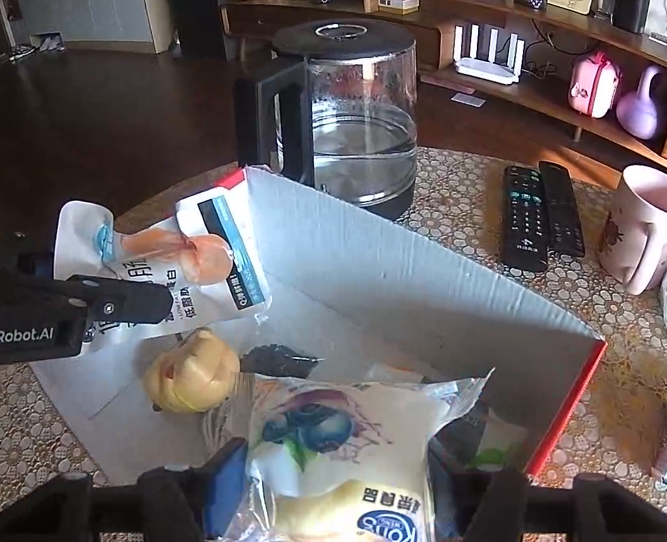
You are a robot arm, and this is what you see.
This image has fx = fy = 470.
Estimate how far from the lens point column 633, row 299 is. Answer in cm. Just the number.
38.0
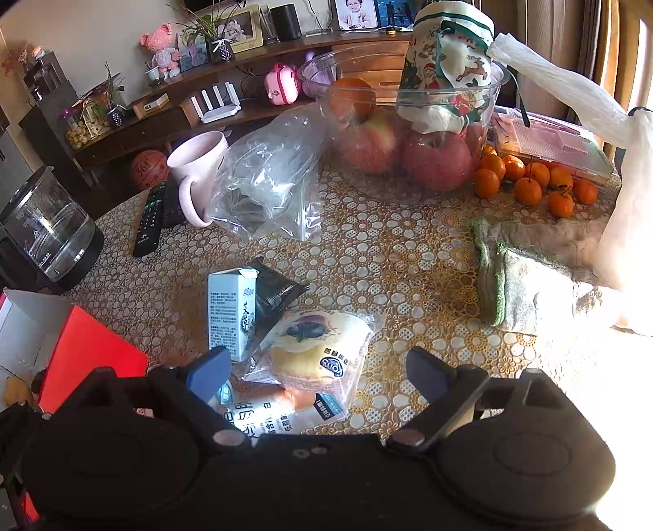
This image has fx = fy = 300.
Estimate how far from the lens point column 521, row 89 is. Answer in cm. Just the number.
104.5
